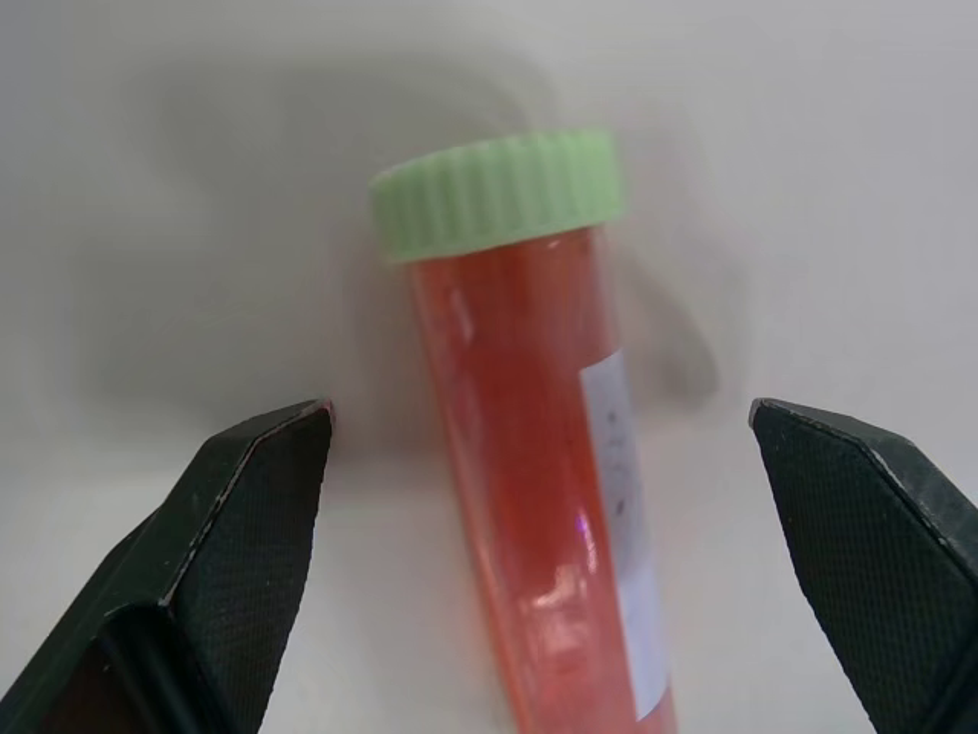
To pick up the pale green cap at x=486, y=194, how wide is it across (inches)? ~0.5 in.
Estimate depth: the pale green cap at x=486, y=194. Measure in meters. ~0.075 m.
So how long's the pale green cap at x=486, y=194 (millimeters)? ~35 mm.
